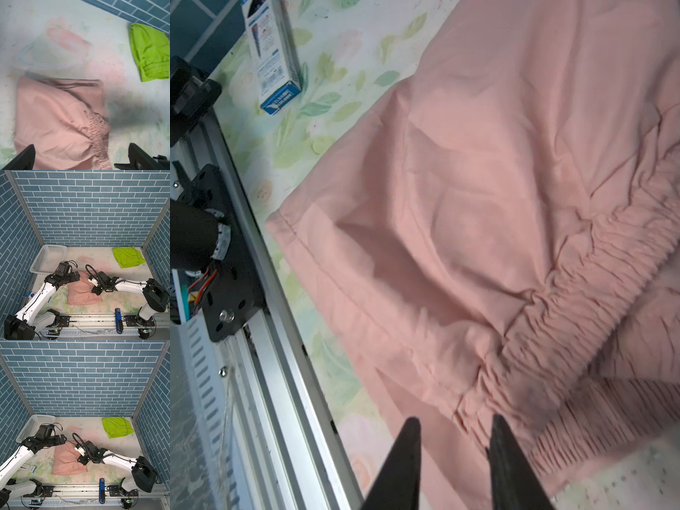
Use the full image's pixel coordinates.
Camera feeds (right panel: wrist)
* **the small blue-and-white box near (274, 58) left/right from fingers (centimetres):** left: 19.5
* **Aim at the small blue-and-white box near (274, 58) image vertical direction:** up
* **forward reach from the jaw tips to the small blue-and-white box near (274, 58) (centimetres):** 32.9
